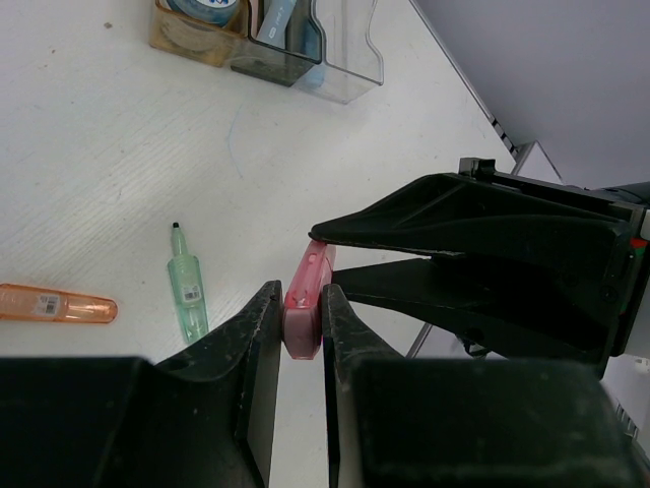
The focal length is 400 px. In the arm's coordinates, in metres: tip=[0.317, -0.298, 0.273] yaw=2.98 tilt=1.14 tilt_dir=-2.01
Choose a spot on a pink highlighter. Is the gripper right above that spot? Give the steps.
Pink highlighter: pixel (301, 324)
Going straight down, the gripper lands at: (303, 292)
Offset right in the picture: about -0.006 m
Offset up in the picture: about -0.012 m
Picture right, in the arm's axes = (cos(yaw), sin(yaw)) = (cos(2.98), sin(2.98)) = (-0.987, 0.161)
Picture up, in the arm's axes = (-sin(yaw), cos(yaw)) = (-0.161, -0.987)
Move = offset right * picture right + offset up * picture up = -0.006 * (-0.987, 0.161) + (-0.012) * (-0.161, -0.987) = (0.008, 0.011) m
New position = tip + move = (0.317, -0.298) + (0.008, 0.011) = (0.325, -0.287) m
Distance to move = sqrt(0.008^2 + 0.011^2) = 0.014 m
Lined up (within 0.02 m)? 0.014 < 0.02, so yes
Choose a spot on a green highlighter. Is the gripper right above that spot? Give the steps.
Green highlighter: pixel (184, 264)
Going straight down, the gripper lands at: (303, 292)
Offset right in the picture: about 0.010 m (measured in the arm's xy plane; from this camera angle, the point appears left of the landing spot)
Offset up in the picture: about 0.038 m
Picture right, in the arm's axes = (cos(yaw), sin(yaw)) = (cos(2.98), sin(2.98)) = (-0.987, 0.161)
Picture up, in the arm's axes = (-sin(yaw), cos(yaw)) = (-0.161, -0.987)
Move = offset right * picture right + offset up * picture up = 0.010 * (-0.987, 0.161) + 0.038 * (-0.161, -0.987) = (-0.016, -0.036) m
New position = tip + move = (0.317, -0.298) + (-0.016, -0.036) = (0.301, -0.334) m
Distance to move = sqrt((-0.016)^2 + (-0.036)^2) = 0.039 m
Lined up (within 0.02 m)? 0.039 >= 0.02, so no
